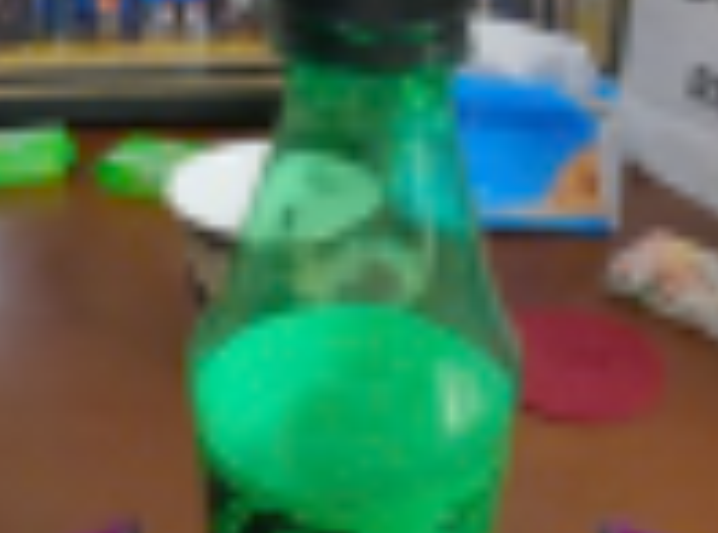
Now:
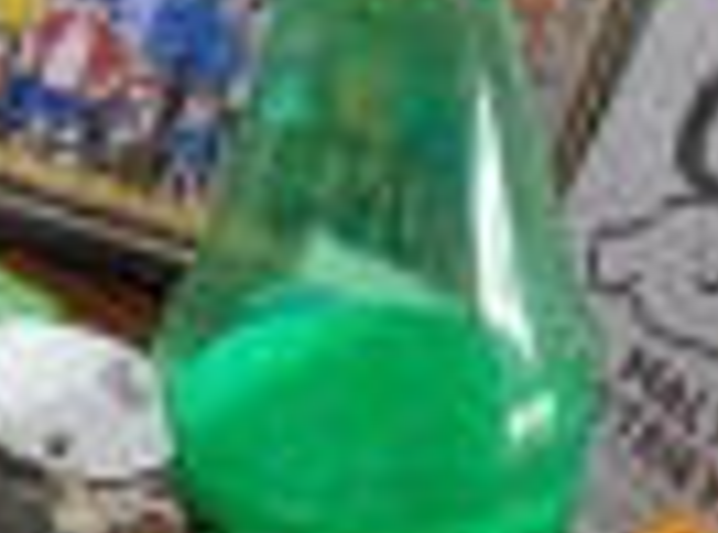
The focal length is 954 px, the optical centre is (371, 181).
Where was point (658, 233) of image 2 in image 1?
out of view
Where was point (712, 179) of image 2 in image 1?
out of view
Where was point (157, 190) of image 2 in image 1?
hidden
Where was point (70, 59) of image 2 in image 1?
out of view
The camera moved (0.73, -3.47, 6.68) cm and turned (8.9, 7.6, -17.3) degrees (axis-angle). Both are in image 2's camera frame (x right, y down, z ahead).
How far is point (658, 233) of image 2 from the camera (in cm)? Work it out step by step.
In image 1: out of view, so can't triangulate
Depth ≈ 53.0 cm
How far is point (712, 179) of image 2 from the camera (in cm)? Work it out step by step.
In image 1: out of view, so can't triangulate
Depth ≈ 51.0 cm
